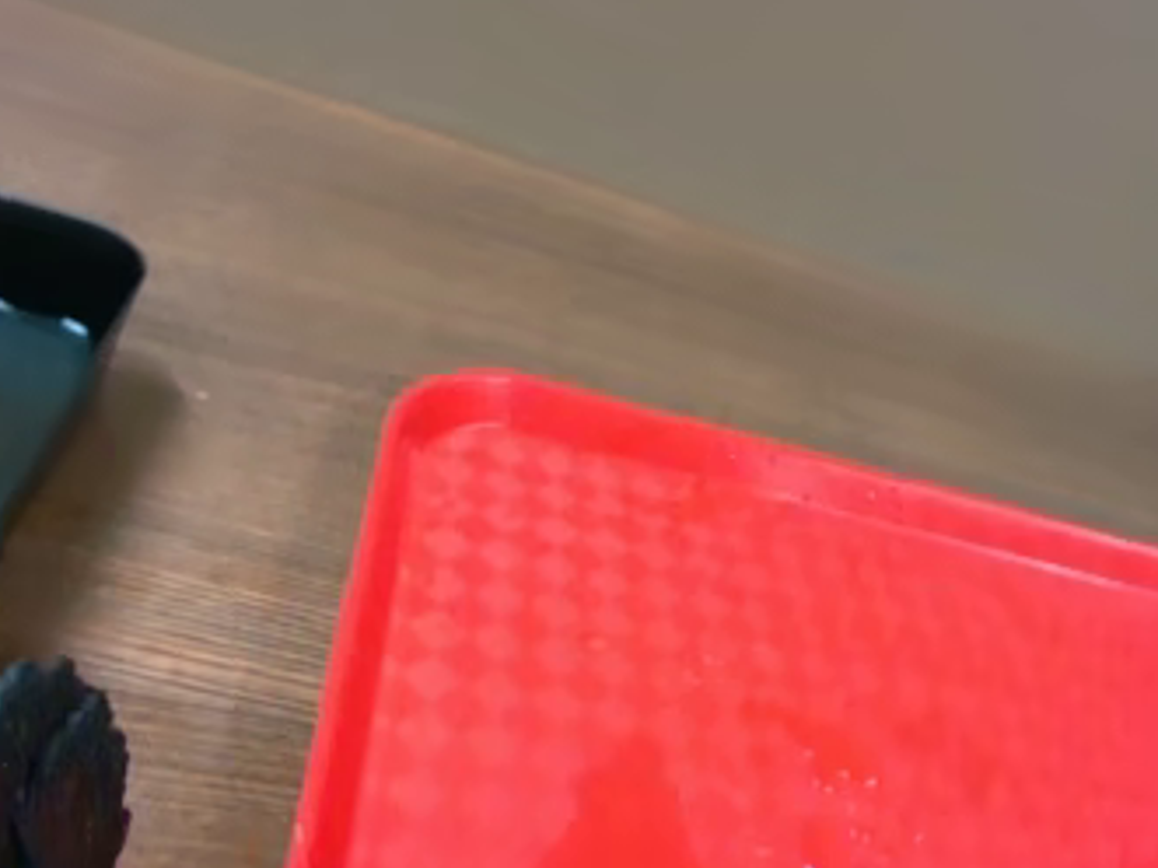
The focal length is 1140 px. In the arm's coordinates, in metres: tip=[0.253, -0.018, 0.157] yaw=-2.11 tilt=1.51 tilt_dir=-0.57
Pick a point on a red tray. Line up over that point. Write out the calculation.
Red tray: pixel (771, 705)
Spot straight below the gripper: below the picture
Offset right in the picture ~ 0.096 m
Offset up in the picture ~ 0.174 m
Picture right, in the arm's axes = (cos(yaw), sin(yaw)) = (cos(-2.11), sin(-2.11)) = (-0.513, -0.858)
Picture up, in the arm's axes = (-sin(yaw), cos(yaw)) = (0.858, -0.513)
Move = offset right * picture right + offset up * picture up = 0.096 * (-0.513, -0.858) + 0.174 * (0.858, -0.513) = (0.100, -0.172) m
Target = tip + move = (0.253, -0.018) + (0.100, -0.172) = (0.353, -0.190) m
Length of the move = sqrt(0.100**2 + (-0.172)**2) = 0.199 m
Lined up before the move (within 0.02 m)? 0.199 >= 0.02, so no
